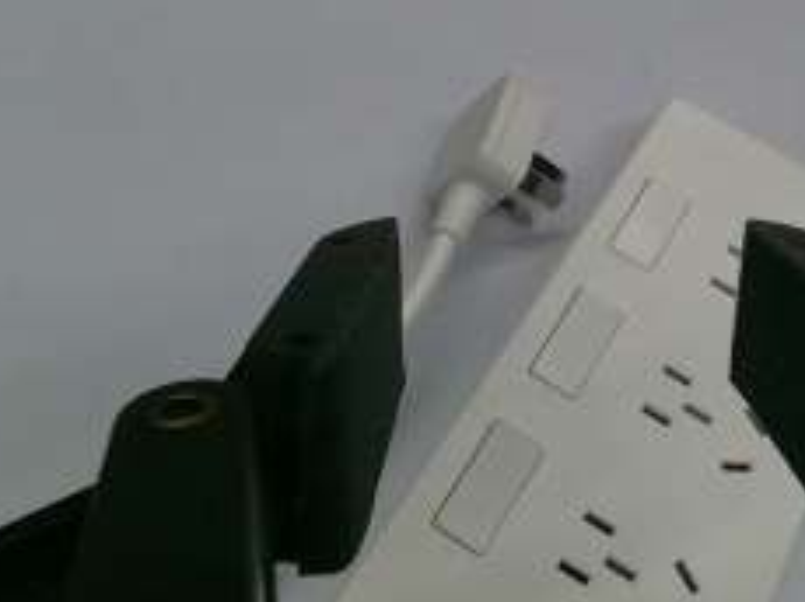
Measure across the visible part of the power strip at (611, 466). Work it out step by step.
Physical size ≈ 8.5 cm
Endpoints: (483, 383), (782, 579)
Apparent size = √((782 − 483)² + (579 − 383)²) = 358 px
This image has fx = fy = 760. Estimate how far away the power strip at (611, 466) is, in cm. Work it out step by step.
Distance from the camera = focal length × physical size / apparent size = 760 × 8.5 / 358 = 18.0 cm
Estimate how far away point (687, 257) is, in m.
0.215
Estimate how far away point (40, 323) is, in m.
0.205
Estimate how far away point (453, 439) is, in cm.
18.3
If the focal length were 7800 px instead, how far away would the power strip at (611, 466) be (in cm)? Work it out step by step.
Distance from the camera = focal length × physical size / apparent size = 7800 × 8.5 / 358 = 185.2 cm
